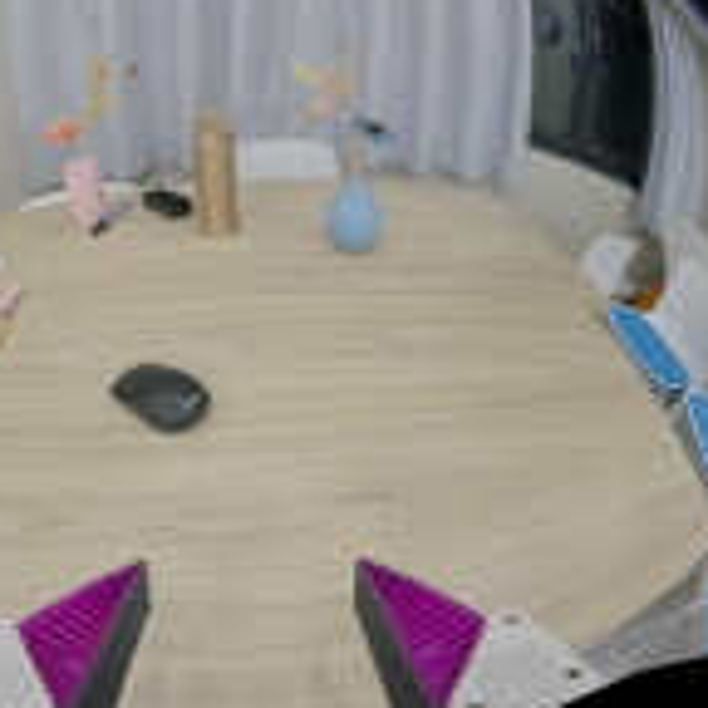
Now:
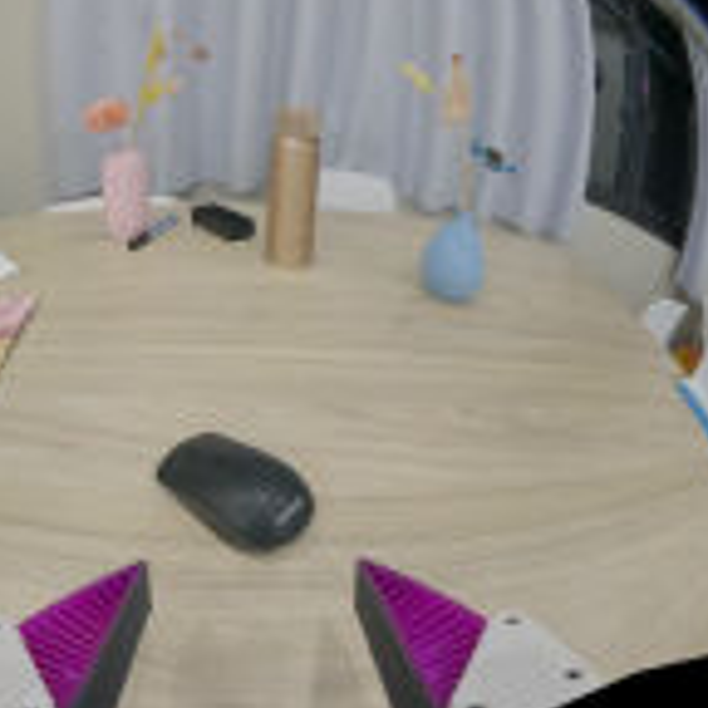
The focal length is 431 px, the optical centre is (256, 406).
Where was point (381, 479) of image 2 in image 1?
[265, 384]
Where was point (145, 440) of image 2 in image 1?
[103, 371]
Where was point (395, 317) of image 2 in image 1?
[300, 269]
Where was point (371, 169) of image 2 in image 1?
[311, 136]
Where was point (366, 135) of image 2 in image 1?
[304, 106]
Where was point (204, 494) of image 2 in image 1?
[139, 398]
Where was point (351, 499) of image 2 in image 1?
[242, 398]
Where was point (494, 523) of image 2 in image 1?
[353, 412]
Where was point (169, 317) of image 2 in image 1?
[123, 286]
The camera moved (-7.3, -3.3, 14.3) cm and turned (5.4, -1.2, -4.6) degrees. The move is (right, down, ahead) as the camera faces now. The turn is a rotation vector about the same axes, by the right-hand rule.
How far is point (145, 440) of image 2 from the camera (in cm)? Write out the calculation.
In image 1: (103, 371)
Lens distortion: small
Without the rotation = (103, 371) rotated by (-5.4, 1.2, 4.6) degrees = (115, 400)
Disparity in y = 400 - 440 = -40 px
Pixels from centre = 400 - 406 = -6 px
Depth = (focal length × move down - pixels from centre × move ahead) / disparity = (431 × (-3.3) - (-6) × 14.3) / (-40) = (-1422.3 - (-85.8)) / (-40) = -1336.5 / (-40) = 33.4 cm
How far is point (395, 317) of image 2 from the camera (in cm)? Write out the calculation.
In image 1: (300, 269)
Lens distortion: too large to triangulate
Estimated depth ≈ 48.3 cm
